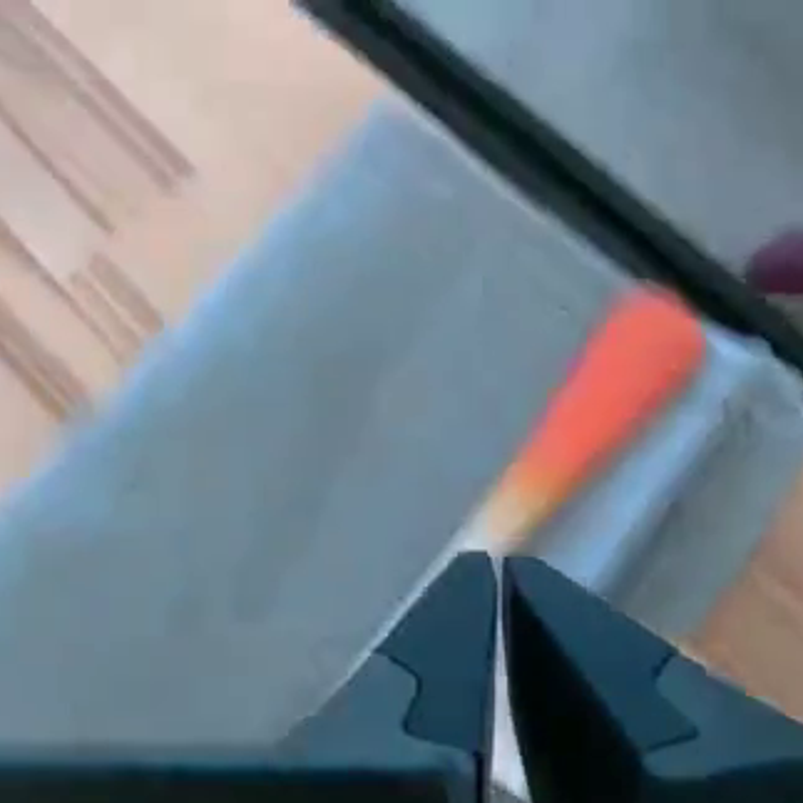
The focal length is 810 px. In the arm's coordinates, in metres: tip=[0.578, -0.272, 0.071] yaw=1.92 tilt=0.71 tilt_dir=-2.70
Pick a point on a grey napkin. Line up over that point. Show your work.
Grey napkin: pixel (254, 498)
Spot straight below the gripper: (508, 646)
Offset right in the picture: about -0.054 m
Offset up in the picture: about 0.032 m
Picture right, in the arm's axes = (cos(yaw), sin(yaw)) = (cos(1.92), sin(1.92)) = (-0.342, 0.940)
Picture up, in the arm's axes = (-sin(yaw), cos(yaw)) = (-0.940, -0.342)
Move = offset right * picture right + offset up * picture up = -0.054 * (-0.342, 0.940) + 0.032 * (-0.940, -0.342) = (-0.012, -0.062) m
New position = tip + move = (0.578, -0.272) + (-0.012, -0.062) = (0.566, -0.334) m
Length of the move = sqrt((-0.012)^2 + (-0.062)^2) = 0.063 m
Lined up before the move (within 0.02 m)? 0.063 >= 0.02, so no
